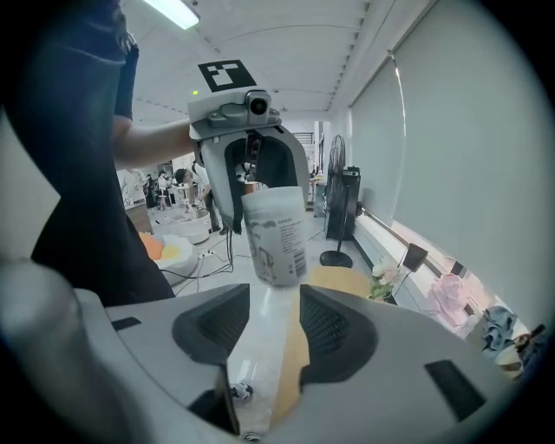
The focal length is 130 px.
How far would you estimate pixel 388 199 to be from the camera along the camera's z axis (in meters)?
1.298

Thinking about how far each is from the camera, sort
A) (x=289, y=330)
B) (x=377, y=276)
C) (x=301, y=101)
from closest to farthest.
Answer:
(x=377, y=276) < (x=289, y=330) < (x=301, y=101)

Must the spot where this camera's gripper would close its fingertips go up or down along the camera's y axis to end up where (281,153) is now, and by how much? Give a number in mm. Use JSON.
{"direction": "up", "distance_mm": 131}

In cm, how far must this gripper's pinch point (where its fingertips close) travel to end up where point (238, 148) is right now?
14.1

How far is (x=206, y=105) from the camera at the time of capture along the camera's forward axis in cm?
10.0

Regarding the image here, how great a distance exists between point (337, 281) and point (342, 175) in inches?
41.53

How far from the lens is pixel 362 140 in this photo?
1.856 metres

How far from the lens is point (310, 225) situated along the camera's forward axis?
2.637 meters

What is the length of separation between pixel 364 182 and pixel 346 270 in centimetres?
182.0

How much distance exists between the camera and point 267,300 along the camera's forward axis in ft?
3.562

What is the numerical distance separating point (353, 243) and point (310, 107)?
3627 millimetres

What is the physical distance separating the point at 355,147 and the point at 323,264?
7.607 ft

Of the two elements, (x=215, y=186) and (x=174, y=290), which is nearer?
(x=215, y=186)

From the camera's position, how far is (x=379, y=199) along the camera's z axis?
1496 millimetres

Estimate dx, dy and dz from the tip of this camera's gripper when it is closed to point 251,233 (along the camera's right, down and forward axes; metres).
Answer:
(-0.015, -0.042, 0.002)

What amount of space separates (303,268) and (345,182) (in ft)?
4.606

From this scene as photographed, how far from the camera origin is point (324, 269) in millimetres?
815

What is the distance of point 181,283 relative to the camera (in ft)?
3.914

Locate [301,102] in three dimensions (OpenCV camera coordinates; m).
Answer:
(0.638, -3.029, 2.679)

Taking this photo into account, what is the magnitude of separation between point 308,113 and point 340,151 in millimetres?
3052

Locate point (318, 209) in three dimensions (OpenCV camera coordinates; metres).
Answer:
(1.015, -0.261, 3.071)

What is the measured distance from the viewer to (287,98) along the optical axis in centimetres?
247.9

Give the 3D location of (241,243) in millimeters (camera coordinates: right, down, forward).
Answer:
(-554, 364, 2016)

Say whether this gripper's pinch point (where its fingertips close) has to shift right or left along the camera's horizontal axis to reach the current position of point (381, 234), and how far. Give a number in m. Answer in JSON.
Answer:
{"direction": "right", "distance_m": 1.275}

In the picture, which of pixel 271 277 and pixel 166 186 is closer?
pixel 271 277

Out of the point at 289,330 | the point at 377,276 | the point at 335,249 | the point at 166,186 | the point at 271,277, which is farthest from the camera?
the point at 166,186

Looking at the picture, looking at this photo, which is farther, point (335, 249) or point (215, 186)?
point (335, 249)
